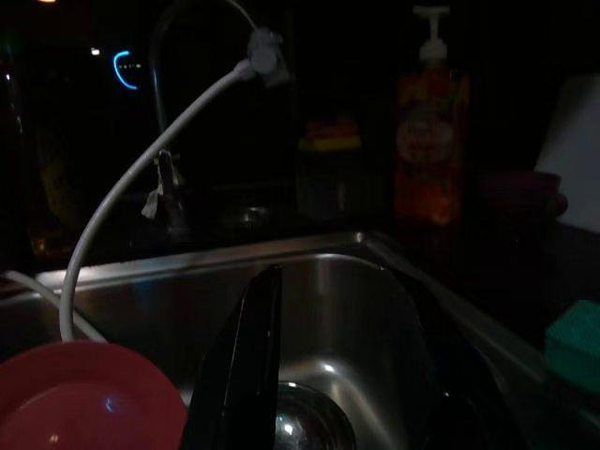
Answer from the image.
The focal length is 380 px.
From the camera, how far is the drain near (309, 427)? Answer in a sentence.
Its depth is about 39.5 centimeters.
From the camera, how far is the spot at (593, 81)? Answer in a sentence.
Its depth is about 47.6 centimeters.
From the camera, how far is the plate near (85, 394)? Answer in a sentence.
Its depth is about 33.4 centimeters.
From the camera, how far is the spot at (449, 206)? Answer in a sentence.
Its depth is about 48.7 centimeters.
